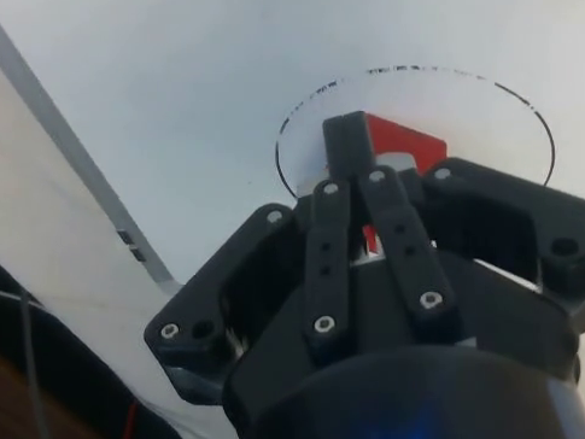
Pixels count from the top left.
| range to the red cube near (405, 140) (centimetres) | 38 |
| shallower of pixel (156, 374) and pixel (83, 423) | pixel (156, 374) |
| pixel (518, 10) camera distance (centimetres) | 32 |
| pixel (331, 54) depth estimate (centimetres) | 36 |
